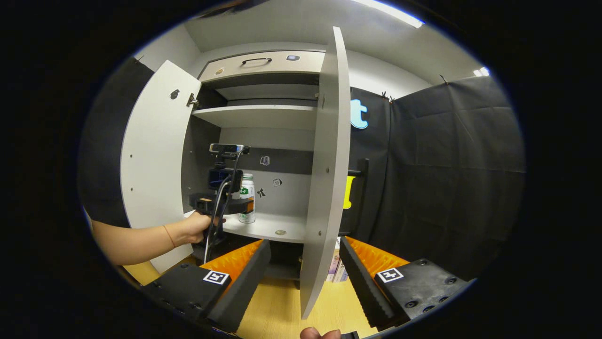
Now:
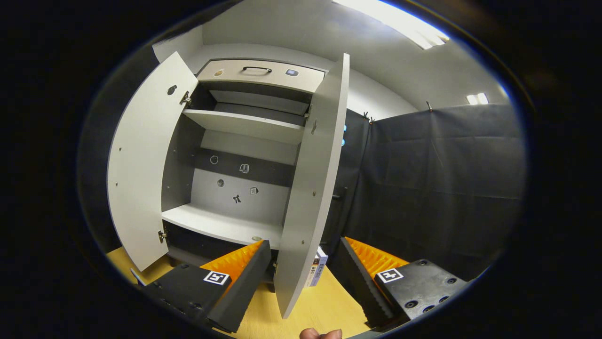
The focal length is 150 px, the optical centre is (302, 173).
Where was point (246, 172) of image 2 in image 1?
[267, 164]
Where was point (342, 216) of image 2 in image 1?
[375, 203]
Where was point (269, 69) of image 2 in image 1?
[269, 59]
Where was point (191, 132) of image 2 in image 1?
[206, 132]
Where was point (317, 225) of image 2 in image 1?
[332, 211]
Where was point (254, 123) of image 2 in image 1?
[264, 112]
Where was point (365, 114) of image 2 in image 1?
[383, 93]
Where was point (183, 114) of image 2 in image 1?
[193, 115]
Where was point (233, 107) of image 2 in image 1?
[244, 103]
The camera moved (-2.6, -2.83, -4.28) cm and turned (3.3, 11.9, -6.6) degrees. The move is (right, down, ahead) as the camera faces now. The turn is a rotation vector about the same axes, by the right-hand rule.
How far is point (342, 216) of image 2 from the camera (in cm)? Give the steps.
Same point in image 1: (375, 203)
Lens distortion: too large to triangulate
Depth: about 121.6 cm
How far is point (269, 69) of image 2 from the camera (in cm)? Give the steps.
Same point in image 1: (269, 59)
Lens distortion: too large to triangulate
Depth: about 43.4 cm
